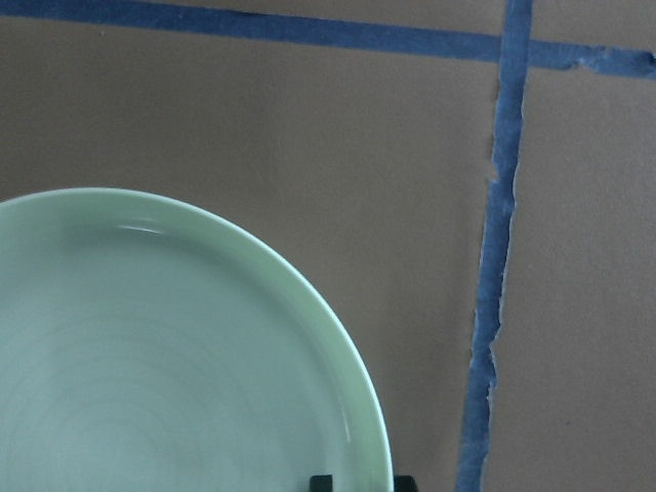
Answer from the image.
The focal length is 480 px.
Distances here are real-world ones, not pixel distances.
Q: How much is the distance from point (629, 283) to point (247, 432)?
A: 13.9 cm
Q: How far is point (13, 62) from me, looking through this camera?
A: 17.1 cm
Q: How far away does point (655, 388) sit from the point where this was shot?
A: 16.1 cm
Q: What's the distance to point (179, 401) from the camera position?
A: 16.0 cm
Q: I want to know how far point (629, 283) is from the camera.
A: 16.3 cm
Q: Along the viewing direction, how far away is point (247, 432)?
A: 15.9 cm
Q: Is the camera more than 30 cm away from point (49, 432)?
A: No
